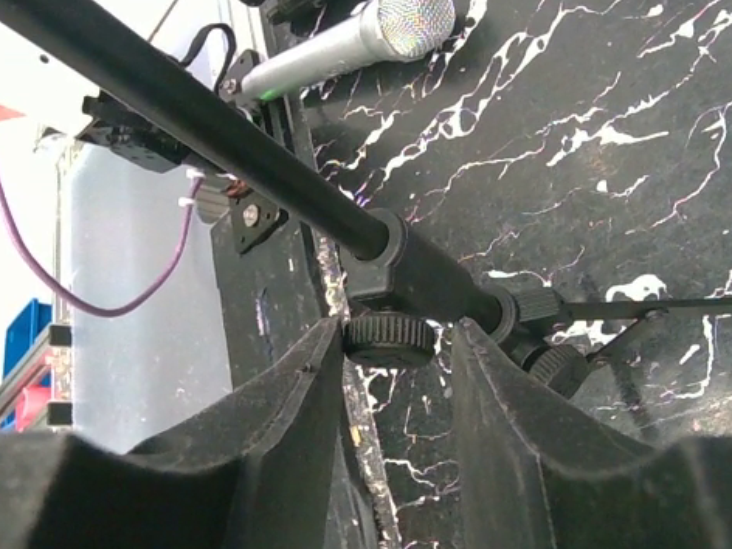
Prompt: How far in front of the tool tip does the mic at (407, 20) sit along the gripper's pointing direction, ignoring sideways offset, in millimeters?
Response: Approx. 269 mm.

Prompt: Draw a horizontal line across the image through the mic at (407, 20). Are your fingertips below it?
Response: Yes.

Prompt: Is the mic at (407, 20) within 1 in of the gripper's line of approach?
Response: no

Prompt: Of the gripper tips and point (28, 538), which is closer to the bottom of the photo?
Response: Point (28, 538).

